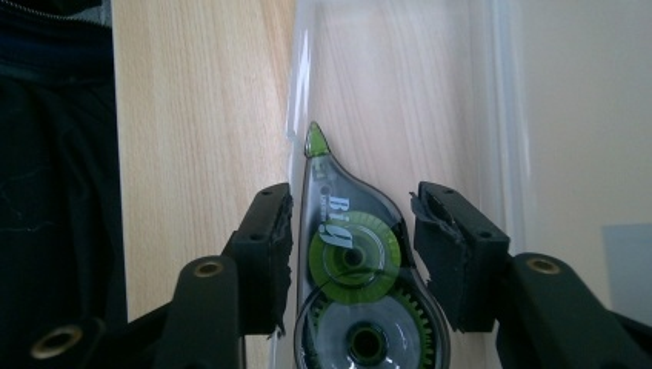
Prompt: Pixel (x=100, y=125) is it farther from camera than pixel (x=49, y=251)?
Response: Yes

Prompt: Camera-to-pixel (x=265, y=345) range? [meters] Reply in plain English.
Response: I'd say 0.10m.

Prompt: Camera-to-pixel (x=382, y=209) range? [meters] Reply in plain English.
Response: It's 0.09m away.

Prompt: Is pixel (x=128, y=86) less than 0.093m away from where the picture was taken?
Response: No

